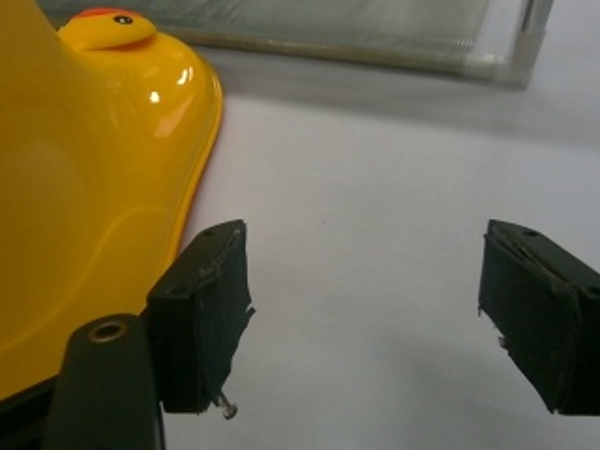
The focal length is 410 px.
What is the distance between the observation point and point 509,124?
18.5cm

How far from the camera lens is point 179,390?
0.238ft

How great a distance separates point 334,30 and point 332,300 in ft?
0.604

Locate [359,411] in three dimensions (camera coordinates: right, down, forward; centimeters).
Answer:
(1.8, 5.8, 12.4)

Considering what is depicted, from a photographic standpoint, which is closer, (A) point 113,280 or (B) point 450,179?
(A) point 113,280

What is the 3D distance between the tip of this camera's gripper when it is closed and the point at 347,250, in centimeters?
4.8

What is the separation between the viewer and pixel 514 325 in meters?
0.082

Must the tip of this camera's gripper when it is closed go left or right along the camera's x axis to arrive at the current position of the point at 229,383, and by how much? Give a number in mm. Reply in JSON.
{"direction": "left", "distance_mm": 40}

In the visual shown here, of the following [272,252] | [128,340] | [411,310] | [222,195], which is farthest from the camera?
[222,195]

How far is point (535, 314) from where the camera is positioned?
74 millimetres

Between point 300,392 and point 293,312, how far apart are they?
0.093 ft

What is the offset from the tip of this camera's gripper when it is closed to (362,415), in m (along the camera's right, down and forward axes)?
(0.002, 0.052, 0.012)

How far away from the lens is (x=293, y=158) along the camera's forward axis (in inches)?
7.65

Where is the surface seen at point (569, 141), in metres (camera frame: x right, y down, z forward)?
(0.121, -0.037, 0.173)

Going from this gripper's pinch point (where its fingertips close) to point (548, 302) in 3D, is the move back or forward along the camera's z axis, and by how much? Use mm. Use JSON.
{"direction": "back", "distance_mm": 42}

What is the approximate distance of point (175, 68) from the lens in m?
0.199

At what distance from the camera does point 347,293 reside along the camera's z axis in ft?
0.487

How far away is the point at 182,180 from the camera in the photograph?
0.182 meters

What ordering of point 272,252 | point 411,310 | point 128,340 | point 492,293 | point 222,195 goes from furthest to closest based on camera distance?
1. point 222,195
2. point 272,252
3. point 411,310
4. point 492,293
5. point 128,340

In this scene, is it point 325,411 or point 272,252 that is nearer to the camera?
point 325,411

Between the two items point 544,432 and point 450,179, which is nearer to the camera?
point 544,432

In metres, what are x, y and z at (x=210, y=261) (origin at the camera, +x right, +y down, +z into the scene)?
(-0.017, 0.007, 0.082)

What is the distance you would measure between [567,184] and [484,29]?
0.402 ft

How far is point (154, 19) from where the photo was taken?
0.299m

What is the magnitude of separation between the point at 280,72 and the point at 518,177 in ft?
0.469

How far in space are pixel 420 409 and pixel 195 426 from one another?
70mm

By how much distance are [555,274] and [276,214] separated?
0.120 metres
